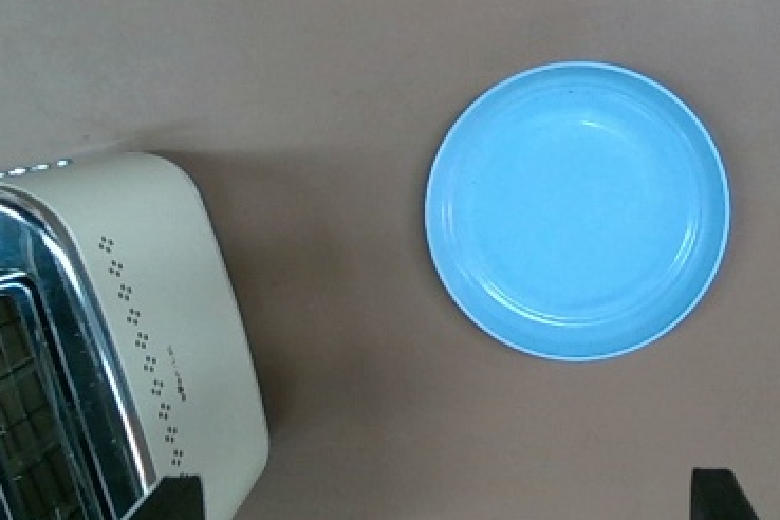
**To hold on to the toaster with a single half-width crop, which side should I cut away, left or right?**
Right

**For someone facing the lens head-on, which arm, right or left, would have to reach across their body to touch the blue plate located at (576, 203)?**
Right

